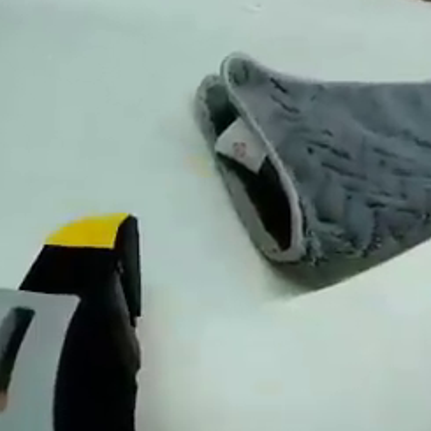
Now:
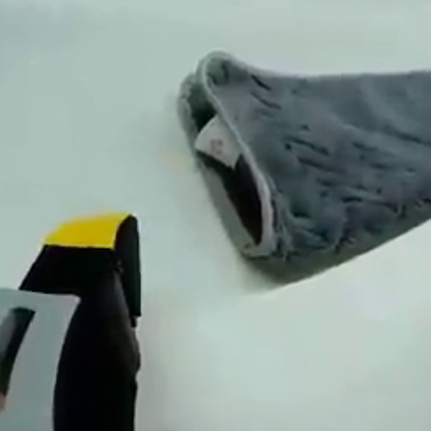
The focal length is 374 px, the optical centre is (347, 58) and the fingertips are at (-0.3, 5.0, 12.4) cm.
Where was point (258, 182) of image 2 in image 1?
[286, 185]
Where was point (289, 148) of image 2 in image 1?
[311, 152]
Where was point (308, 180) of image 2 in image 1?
[332, 184]
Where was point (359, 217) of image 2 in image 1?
[385, 222]
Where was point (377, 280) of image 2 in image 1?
[400, 286]
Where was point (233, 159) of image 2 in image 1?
[257, 162]
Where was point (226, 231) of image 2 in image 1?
[248, 235]
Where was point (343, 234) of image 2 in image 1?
[371, 240]
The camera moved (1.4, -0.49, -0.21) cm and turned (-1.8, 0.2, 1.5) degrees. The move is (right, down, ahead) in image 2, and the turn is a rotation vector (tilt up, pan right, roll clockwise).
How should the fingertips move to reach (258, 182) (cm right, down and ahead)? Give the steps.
Same point in image 1: (286, 185)
Lens distortion: too large to triangulate
Depth by eye ≈ 16.0 cm
Right of the camera ≈ -4.1 cm
Down from the camera ≈ 5.7 cm
From the fingertips = (right, down, depth) - fingertips = (-4.1, 5.7, 16.0) - (-0.3, 5.0, 12.4) = (-3.8, 0.7, 3.6) cm
Would closing now pinch that exact spot? no
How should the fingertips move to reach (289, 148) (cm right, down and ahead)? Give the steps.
Same point in image 1: (311, 152)
Lens distortion: small
Without the rotation = (311, 152) rotated by (1.8, -0.2, -1.5) degrees = (312, 141)
Parallax in x = 312 - 289 = 23 px
Pixels from centre = 312 - 347 = -35 px
Depth = (focal length * move right - pixels from centre * move ahead) / parallax = (374 * 1.4 - (-35) * (-0.21)) / 23 = (523.6 - 7.35) / 23 = 516.25 / 23 = 22.4 cm
Right of the camera ≈ -3.6 cm
Down from the camera ≈ 5.6 cm
From the fingertips = (right, down, depth) - fingertips = (-3.6, 5.6, 22.4) - (-0.3, 5.0, 12.4) = (-3.3, 0.6, 10.0) cm
Would closing now pinch that exact spot? no
